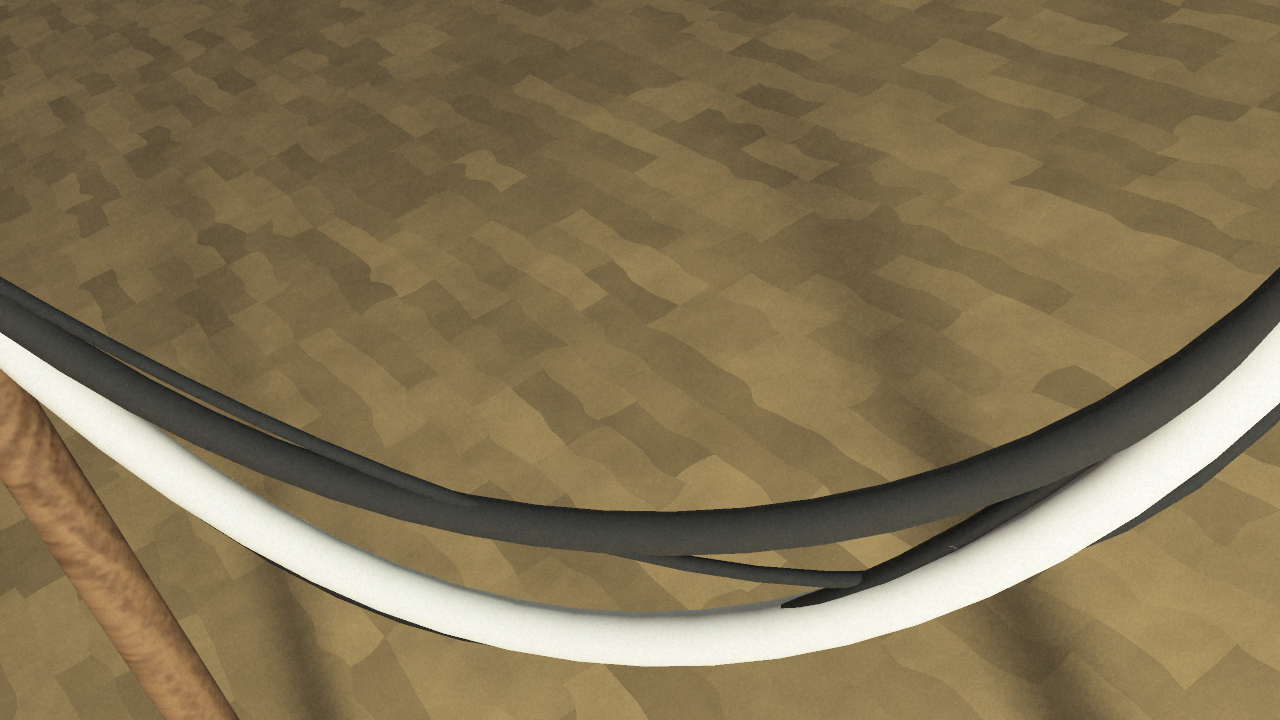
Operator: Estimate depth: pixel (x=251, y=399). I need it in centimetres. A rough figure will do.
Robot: 91 cm
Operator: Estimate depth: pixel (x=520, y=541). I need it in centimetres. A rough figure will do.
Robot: 30 cm
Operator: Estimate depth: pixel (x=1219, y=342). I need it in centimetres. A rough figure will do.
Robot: 21 cm
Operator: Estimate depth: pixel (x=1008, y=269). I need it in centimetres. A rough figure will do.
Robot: 81 cm
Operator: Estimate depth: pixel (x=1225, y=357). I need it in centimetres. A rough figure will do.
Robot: 21 cm
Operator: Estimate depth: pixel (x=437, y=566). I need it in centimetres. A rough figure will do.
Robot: 73 cm
